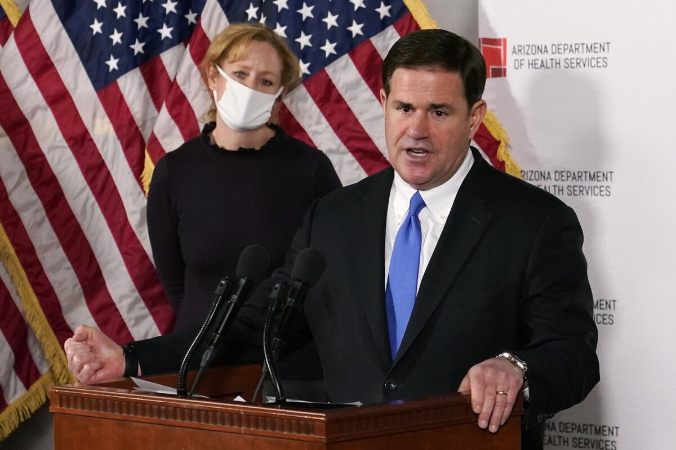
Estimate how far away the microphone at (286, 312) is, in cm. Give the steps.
Edges: (301, 249), (255, 400)
Physical size parallel to the image plane ≈ 22.6 cm
Apparent size = √((301 - 255)² + (400 - 249)²) = 158 px
Focal length ≈ 3500 px
Distance from the camera = focal length × physical size / apparent size = 3500 × 22.6 / 158 = 500.6 cm
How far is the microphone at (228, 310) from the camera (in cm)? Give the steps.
Edges: (262, 246), (177, 386)
Physical size parallel to the image plane ≈ 23.6 cm
Apparent size = √((262 - 177)² + (386 - 246)²) = 164 px
Distance from the camera = focal length × physical size / apparent size = 3500 × 23.6 / 164 = 503.7 cm
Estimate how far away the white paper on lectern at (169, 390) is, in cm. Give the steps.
Edges: (130, 377), (207, 398)
Physical size parallel to the image plane ≈ 11.5 cm
Apparent size = √((207 - 130)² + (398 - 377)²) = 80 px
Distance from the camera = focal length × physical size / apparent size = 3500 × 11.5 / 80 = 503.1 cm
